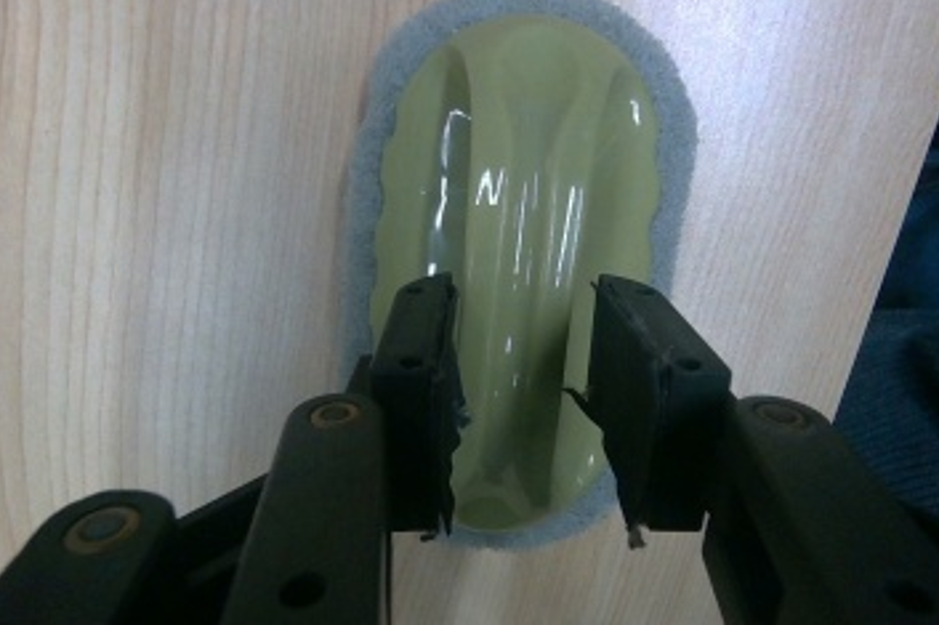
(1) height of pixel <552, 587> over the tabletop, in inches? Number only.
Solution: 0.0
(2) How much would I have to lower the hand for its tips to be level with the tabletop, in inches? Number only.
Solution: 2.0
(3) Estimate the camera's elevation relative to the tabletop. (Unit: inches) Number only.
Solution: 6.3
